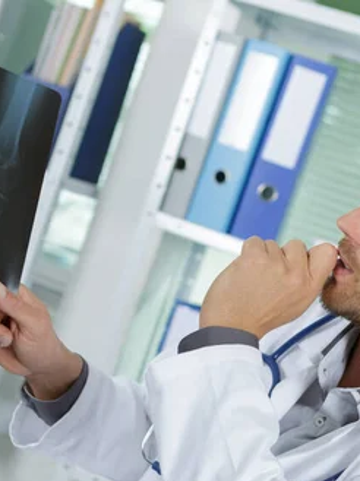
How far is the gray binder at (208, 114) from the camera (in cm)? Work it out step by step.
Opposite edges: (232, 35), (170, 215)
True size ≈ 37.7 cm
Size in pixels = √((232 − 170)² + (215 − 35)²) = 190 px
Focal length ≈ 910 px
Distance from the camera = focal length × true size / size in pixels = 910 × 37.7 / 190 = 180.6 cm
